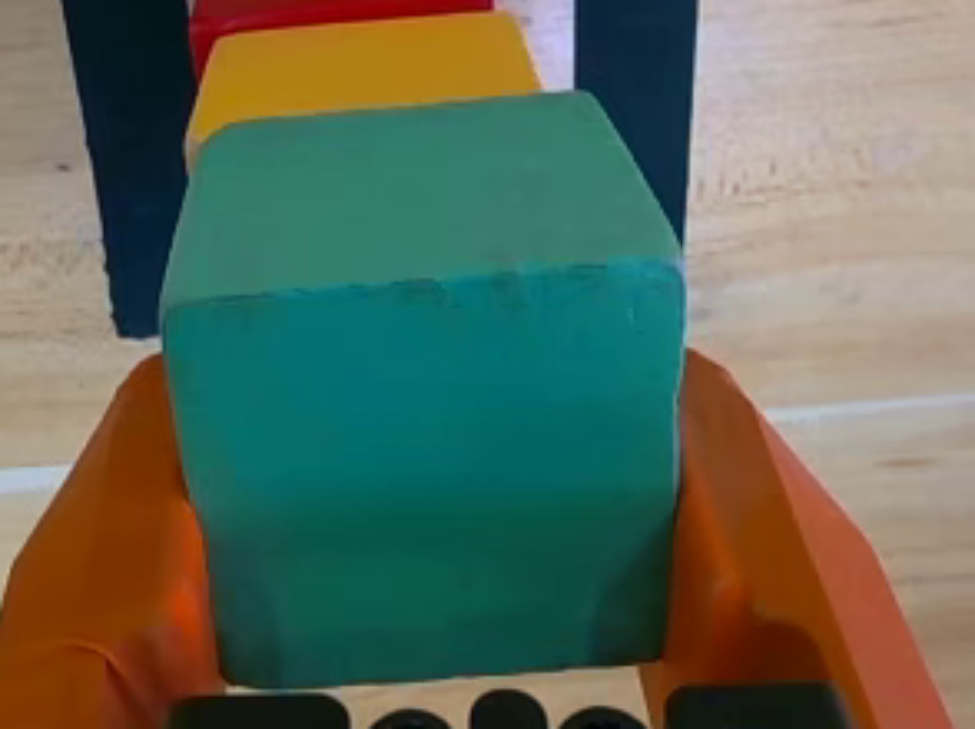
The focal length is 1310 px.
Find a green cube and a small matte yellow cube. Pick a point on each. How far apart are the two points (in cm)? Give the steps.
Green cube: at (426, 306), depth: about 9.8 cm
Small matte yellow cube: at (346, 67), depth: about 15.6 cm
Offset in the image plane: about 3.0 cm
Depth offset = 15.6 - 9.8 = 5.8 cm
Straight-line distance = sqrt(offset in the image plane^2 + depth offset^2) = sqrt(3.0^2 + 5.8^2) = 6.5 cm
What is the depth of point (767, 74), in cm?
21.6
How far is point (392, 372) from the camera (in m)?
0.100
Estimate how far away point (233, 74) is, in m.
0.157
